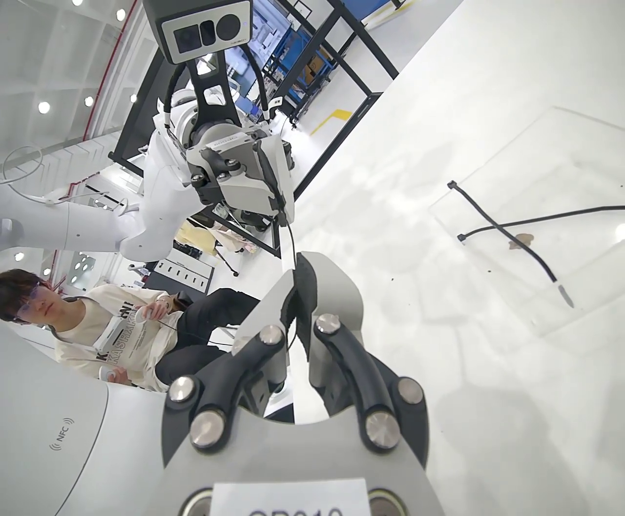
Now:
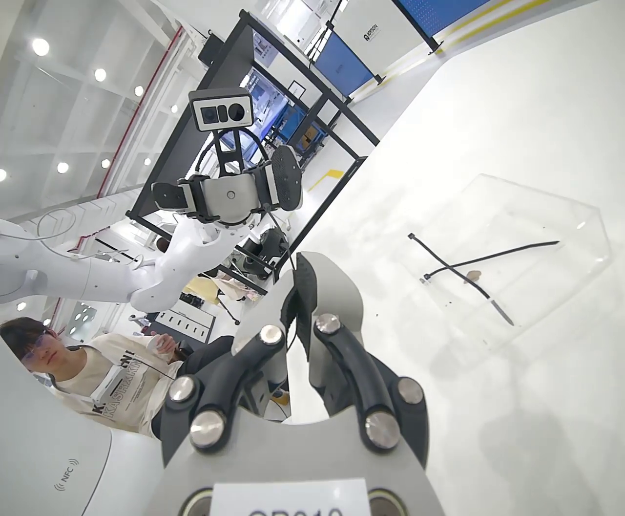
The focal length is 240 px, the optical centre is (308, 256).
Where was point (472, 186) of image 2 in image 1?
[528, 127]
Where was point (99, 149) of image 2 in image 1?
[81, 85]
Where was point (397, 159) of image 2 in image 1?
[425, 92]
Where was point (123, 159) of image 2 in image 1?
[108, 95]
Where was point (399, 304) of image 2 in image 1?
[422, 267]
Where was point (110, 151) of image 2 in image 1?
[93, 87]
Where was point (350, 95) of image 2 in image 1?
[363, 20]
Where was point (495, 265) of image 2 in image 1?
[554, 229]
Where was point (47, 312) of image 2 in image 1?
[45, 262]
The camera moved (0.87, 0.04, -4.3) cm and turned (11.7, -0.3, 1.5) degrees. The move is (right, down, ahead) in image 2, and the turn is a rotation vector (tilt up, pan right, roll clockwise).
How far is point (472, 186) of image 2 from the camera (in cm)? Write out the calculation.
In image 1: (528, 127)
Lens distortion: too large to triangulate
Depth ≈ 24.7 cm
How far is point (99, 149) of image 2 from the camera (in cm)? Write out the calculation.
In image 1: (81, 85)
Lens distortion: too large to triangulate
Depth ≈ 305.5 cm
